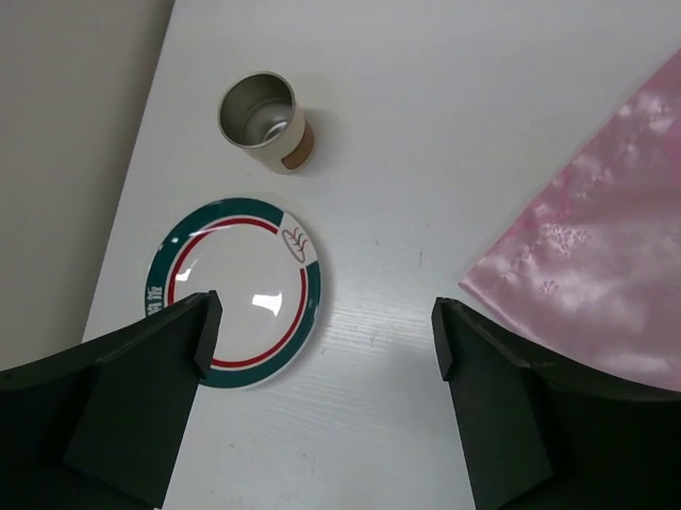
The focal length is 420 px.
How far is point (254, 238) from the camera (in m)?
0.45
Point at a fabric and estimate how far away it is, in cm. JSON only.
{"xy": [580, 278], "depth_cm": 36.5}
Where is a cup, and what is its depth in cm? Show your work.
Location: (261, 121)
Endpoints: (228, 91), (312, 146)
Apparent size = sqrt((312 - 228)^2 + (146 - 91)^2) = 100 px
Real size ≈ 9.8 cm
Depth = focal length * real size / apparent size = 420 * 9.8 / 100 = 41.2 cm
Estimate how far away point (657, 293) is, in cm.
34.6
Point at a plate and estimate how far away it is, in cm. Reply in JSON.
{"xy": [242, 249], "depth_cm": 44.9}
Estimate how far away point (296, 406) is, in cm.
40.8
